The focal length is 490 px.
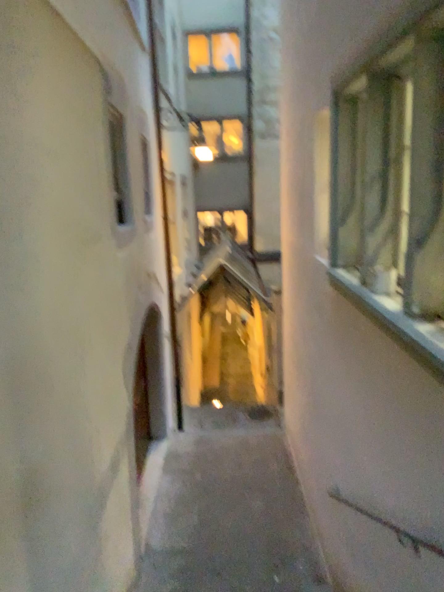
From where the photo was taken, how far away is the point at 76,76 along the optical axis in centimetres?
291

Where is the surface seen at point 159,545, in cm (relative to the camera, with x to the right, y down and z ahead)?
(-58, 243, 461)

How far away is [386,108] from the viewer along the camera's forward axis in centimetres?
258

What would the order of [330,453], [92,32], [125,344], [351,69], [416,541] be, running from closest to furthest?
[416,541] → [351,69] → [92,32] → [330,453] → [125,344]

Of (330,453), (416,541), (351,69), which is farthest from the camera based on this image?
(330,453)

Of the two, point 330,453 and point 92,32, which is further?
point 330,453

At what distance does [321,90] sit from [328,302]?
64.1 inches

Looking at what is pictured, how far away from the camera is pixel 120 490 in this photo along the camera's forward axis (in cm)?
388

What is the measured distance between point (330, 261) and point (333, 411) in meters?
1.11

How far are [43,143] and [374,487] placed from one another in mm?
2437

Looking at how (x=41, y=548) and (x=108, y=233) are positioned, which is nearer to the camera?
(x=41, y=548)

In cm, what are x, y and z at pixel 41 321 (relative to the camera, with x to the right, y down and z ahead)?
(-80, 14, 216)

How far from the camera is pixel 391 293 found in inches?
92.7

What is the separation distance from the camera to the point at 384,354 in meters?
2.40

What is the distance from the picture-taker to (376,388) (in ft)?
8.32

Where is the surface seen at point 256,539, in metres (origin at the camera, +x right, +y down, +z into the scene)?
(0.35, 2.43, 4.74)

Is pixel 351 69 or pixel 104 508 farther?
pixel 104 508

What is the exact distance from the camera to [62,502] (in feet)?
7.79

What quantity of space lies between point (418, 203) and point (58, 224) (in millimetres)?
1709

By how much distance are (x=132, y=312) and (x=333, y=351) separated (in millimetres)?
2006

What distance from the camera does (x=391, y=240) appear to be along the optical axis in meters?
2.40

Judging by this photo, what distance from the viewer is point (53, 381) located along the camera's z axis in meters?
2.30

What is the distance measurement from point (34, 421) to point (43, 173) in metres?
1.11
